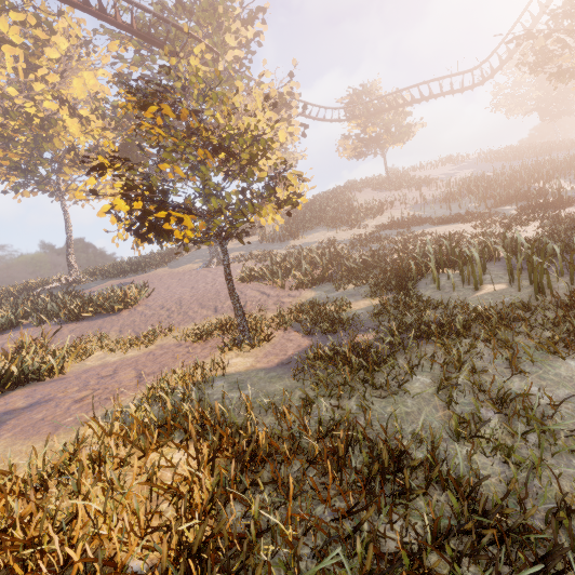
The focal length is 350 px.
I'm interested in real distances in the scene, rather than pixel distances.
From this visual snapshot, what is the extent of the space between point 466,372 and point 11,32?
1189 inches

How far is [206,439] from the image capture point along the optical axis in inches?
166

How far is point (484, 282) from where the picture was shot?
976cm

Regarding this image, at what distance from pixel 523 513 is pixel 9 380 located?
10347 millimetres

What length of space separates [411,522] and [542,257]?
8815mm

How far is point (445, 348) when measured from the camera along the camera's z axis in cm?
594

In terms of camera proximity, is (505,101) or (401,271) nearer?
(401,271)

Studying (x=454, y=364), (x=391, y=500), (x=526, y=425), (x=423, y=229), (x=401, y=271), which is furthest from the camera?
(x=423, y=229)

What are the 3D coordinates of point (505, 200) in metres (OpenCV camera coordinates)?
(13.80, -5.62, 22.48)

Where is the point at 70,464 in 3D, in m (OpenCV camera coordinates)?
(-2.49, 2.02, 3.96)

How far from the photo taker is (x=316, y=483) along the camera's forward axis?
3.55m

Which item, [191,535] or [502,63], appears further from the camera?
[502,63]

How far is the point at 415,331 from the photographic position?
6805 mm

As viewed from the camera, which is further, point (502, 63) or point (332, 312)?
point (502, 63)

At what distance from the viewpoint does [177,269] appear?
27366 millimetres

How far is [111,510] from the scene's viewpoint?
3.07 metres

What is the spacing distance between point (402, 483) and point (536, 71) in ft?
87.9

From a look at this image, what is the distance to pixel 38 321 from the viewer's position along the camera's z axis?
55.0 feet

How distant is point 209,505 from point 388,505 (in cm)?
166

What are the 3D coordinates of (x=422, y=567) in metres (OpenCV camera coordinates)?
(1.02, 2.14, 2.83)

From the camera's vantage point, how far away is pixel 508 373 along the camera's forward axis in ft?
17.1

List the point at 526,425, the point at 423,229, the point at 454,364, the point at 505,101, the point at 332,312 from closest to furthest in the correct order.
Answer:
the point at 526,425 < the point at 454,364 < the point at 332,312 < the point at 423,229 < the point at 505,101

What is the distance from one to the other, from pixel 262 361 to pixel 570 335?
5228 mm
